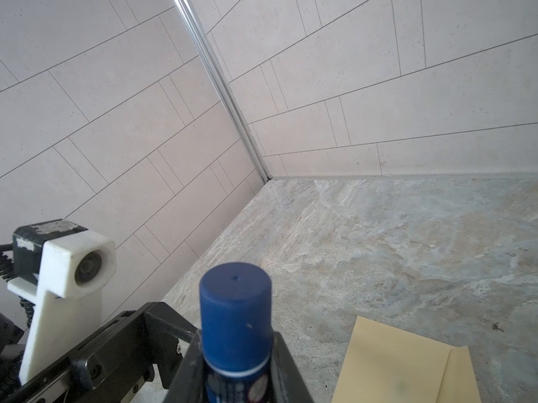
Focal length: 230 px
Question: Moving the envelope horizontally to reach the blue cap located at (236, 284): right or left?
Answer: Left.

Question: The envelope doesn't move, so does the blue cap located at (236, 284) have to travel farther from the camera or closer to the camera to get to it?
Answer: Farther.

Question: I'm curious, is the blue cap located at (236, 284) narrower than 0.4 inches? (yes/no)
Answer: No.

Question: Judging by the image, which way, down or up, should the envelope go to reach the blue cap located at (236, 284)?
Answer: Up.

